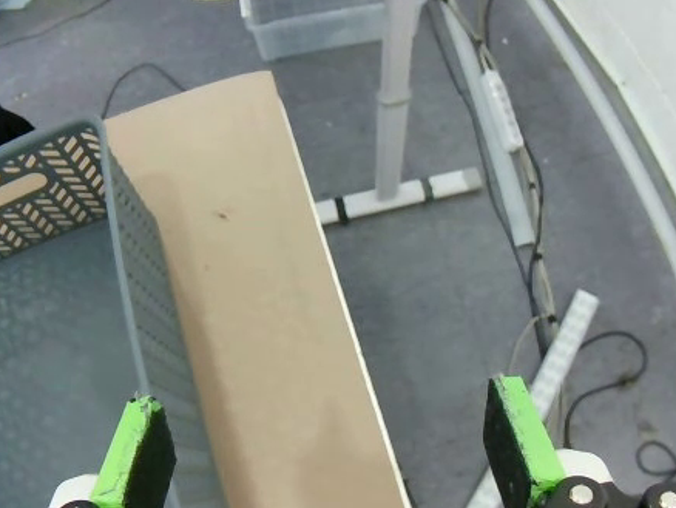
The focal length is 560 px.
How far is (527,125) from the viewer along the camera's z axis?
1504mm

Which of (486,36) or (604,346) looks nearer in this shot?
(604,346)

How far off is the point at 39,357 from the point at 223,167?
0.22 meters

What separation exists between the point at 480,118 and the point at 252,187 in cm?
119.6

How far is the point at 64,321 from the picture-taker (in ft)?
1.39

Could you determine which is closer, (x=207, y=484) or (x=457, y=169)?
(x=207, y=484)

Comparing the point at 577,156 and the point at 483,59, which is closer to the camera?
the point at 577,156

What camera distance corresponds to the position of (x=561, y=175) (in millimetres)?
1443

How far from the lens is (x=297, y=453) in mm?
380

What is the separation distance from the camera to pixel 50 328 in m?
0.42

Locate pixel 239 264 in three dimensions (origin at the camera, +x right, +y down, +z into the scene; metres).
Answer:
(-0.076, 0.008, 0.435)

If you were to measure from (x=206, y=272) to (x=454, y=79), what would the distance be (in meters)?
1.33

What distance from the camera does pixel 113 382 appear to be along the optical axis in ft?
1.32

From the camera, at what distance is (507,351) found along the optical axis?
1.28 m

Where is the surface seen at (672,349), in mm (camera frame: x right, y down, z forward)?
(853, 235, 1246)

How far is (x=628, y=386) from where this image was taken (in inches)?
48.10

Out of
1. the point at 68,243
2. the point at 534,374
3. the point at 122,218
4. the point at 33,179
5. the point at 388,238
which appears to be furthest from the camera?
the point at 388,238

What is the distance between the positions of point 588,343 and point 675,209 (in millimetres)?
470

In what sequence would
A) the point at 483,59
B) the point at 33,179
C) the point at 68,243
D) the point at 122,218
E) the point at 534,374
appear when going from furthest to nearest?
the point at 483,59, the point at 534,374, the point at 68,243, the point at 33,179, the point at 122,218

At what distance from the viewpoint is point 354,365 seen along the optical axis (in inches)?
15.79

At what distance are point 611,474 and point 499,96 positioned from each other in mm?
1044

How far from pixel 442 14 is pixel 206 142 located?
1.44 meters

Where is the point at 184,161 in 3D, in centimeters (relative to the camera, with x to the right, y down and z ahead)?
(-13.4, -8.1, 47.5)
